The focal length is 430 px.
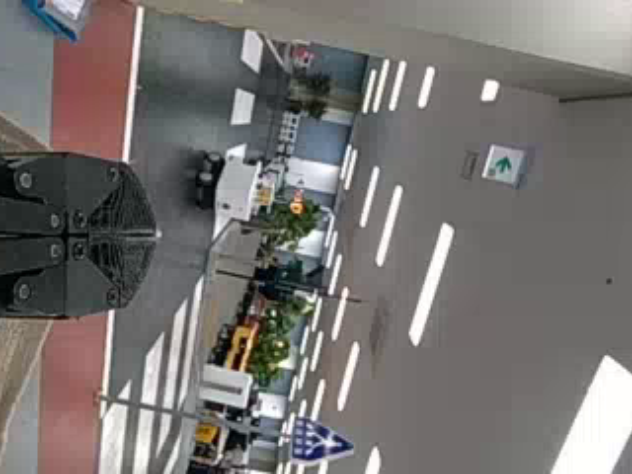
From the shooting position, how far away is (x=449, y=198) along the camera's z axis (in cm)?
430.2

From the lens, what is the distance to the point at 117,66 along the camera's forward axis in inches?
98.85

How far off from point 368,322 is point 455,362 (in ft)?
11.111

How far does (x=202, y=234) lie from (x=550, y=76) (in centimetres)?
472.4

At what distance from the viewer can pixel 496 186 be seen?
3.329m

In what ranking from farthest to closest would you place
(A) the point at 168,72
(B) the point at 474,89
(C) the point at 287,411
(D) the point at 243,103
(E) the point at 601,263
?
(C) the point at 287,411 → (D) the point at 243,103 → (B) the point at 474,89 → (A) the point at 168,72 → (E) the point at 601,263

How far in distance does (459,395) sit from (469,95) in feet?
9.478

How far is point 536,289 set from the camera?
257.7cm

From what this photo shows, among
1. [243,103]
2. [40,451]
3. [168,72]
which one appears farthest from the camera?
[243,103]

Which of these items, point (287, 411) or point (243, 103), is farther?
point (287, 411)

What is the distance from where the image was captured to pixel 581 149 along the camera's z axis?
2.412 meters

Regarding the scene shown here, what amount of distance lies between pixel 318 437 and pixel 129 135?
2636mm

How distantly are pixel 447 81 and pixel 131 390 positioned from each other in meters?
4.871

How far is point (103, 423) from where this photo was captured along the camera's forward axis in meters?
3.495

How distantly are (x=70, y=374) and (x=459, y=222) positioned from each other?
3321mm

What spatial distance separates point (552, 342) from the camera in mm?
2342

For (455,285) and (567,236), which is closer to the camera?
(567,236)

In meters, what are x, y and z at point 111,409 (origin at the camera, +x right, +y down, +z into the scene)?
(-1.782, 1.507, 3.637)

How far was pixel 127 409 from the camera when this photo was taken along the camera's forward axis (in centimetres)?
404.4

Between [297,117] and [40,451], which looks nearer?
[40,451]

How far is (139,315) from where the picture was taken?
3.889m

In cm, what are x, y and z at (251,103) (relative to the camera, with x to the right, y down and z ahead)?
(-119.1, -246.1, 783.1)

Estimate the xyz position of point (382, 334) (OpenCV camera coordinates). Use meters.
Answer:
(0.876, 1.305, 5.761)
